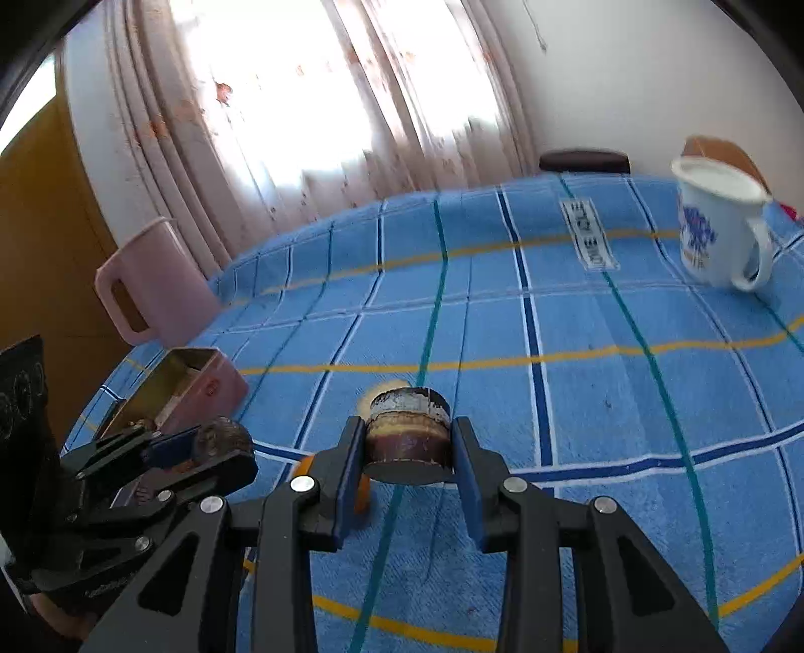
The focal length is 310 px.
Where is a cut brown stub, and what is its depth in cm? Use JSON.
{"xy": [408, 445], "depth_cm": 10.1}
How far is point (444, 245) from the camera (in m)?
0.321
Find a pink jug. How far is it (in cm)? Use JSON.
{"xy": [171, 296], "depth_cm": 40.0}
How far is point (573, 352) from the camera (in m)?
0.172
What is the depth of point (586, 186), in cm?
25.6
